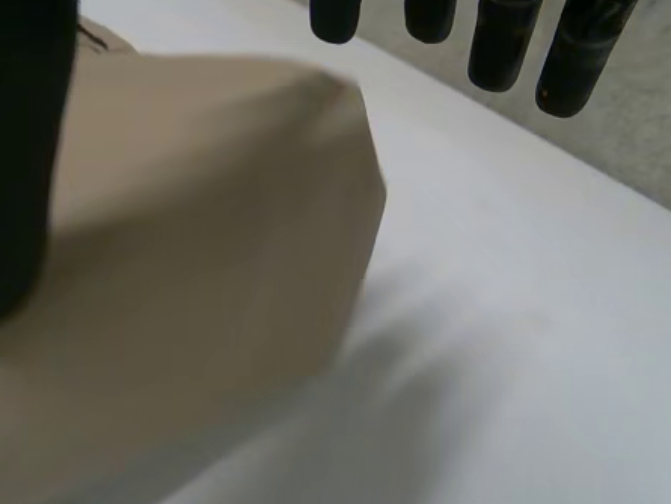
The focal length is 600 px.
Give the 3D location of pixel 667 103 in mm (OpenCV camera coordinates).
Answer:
(307, -138, 558)

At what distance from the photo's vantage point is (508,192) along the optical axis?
46.3 centimetres

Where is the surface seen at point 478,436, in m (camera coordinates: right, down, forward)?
(0.064, 0.082, 0.267)

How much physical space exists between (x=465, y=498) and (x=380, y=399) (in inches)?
2.07

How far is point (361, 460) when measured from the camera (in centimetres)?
23.9

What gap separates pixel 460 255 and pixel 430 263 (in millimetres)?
27

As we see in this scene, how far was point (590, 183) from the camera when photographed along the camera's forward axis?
1.807 ft

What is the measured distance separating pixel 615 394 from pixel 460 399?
0.10 meters

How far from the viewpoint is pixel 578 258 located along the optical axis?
413 mm

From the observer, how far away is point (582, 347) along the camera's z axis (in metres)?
0.34

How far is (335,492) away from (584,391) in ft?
0.51

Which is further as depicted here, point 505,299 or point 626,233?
point 626,233

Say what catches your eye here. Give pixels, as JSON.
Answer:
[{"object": "shorts", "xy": [183, 225]}]

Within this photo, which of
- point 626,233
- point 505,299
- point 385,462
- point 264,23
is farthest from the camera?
point 264,23

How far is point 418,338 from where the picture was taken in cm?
29.9

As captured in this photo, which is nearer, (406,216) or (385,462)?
(385,462)

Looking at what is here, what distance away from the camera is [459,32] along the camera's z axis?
25.65 inches

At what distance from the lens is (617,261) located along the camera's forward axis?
43.3cm
